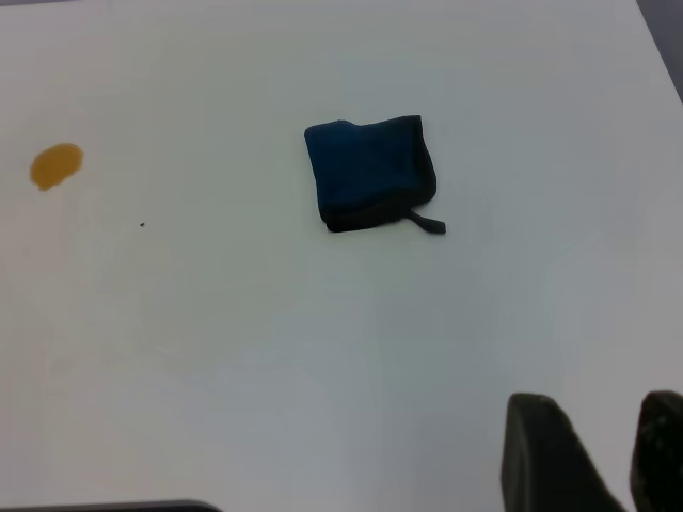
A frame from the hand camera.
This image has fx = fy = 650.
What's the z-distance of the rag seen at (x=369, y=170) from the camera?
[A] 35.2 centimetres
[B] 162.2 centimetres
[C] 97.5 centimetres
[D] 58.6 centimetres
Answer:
D
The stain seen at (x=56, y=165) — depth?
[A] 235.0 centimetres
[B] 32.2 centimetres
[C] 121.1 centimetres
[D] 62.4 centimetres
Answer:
D
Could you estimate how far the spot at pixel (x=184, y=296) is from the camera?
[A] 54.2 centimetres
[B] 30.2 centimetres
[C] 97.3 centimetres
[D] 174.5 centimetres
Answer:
A
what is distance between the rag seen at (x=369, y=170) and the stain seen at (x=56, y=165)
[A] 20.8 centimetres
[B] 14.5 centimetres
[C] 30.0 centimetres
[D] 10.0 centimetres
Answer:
C
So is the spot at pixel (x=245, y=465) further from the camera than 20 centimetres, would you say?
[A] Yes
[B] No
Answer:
A
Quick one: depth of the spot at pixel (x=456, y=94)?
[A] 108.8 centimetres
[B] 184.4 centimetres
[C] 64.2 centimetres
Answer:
C
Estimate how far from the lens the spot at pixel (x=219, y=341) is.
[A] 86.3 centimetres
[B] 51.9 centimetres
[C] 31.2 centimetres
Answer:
B
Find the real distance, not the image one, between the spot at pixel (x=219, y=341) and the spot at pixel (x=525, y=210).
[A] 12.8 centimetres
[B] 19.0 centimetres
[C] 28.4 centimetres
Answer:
C
